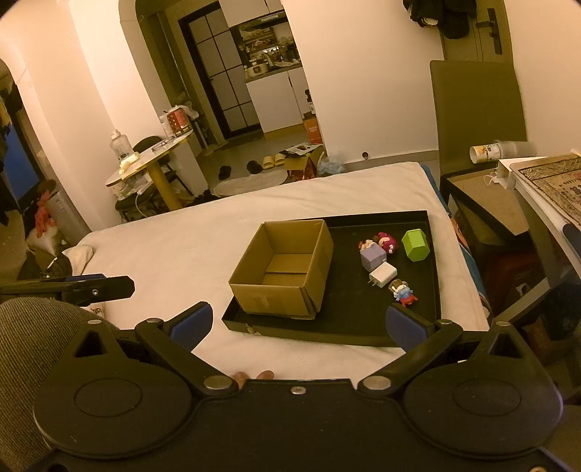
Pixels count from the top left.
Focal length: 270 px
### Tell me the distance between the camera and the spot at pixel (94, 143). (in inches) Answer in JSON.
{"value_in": 62.3}

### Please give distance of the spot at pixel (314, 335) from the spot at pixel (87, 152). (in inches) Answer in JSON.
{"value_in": 82.8}

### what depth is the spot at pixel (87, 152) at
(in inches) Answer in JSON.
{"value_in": 59.6}

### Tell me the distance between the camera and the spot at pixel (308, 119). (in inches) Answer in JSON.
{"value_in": 92.4}

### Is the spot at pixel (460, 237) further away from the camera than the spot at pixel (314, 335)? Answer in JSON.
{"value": true}

